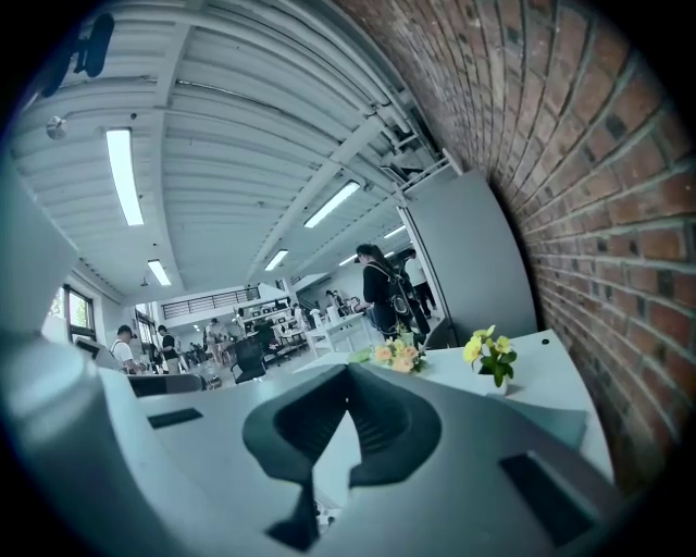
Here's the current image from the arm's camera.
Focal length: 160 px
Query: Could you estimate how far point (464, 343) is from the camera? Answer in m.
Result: Roughly 0.86 metres.
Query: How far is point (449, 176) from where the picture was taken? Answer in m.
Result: Roughly 1.26 metres.
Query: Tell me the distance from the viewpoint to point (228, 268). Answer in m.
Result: Roughly 3.75 metres.
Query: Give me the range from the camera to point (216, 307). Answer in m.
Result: Roughly 3.57 metres.
